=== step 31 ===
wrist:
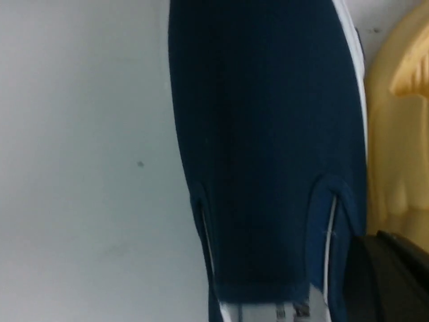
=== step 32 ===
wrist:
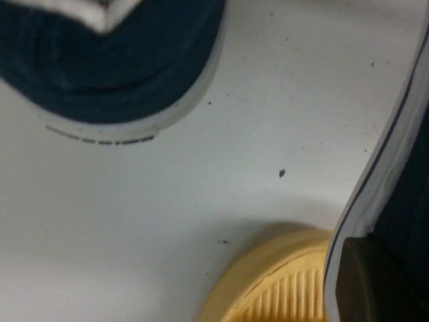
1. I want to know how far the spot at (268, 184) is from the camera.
8.8 inches.
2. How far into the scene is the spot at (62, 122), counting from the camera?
8.4 inches.
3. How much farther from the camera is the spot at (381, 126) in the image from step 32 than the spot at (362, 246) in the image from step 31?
4.9 inches.
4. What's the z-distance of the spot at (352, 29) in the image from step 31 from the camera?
8.5 inches.
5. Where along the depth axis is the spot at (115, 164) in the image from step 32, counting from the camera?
8.4 inches.
